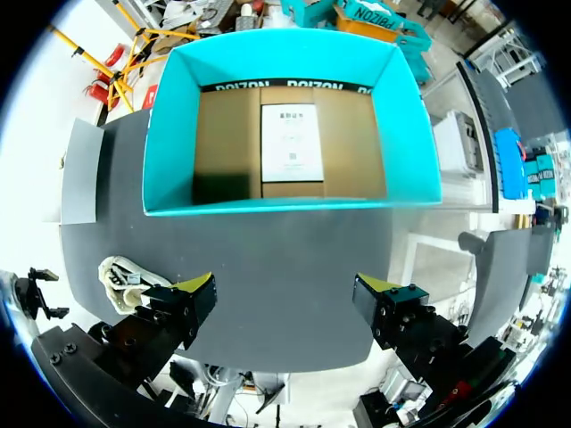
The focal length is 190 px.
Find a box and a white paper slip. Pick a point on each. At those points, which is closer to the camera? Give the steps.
Box: at (337, 62), depth ~ 26.1 cm
White paper slip: at (290, 131), depth ~ 34.4 cm
Comparison: 26.1 < 34.4
Answer: box
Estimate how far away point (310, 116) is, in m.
0.342
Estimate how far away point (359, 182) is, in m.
0.343
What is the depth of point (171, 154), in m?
0.256
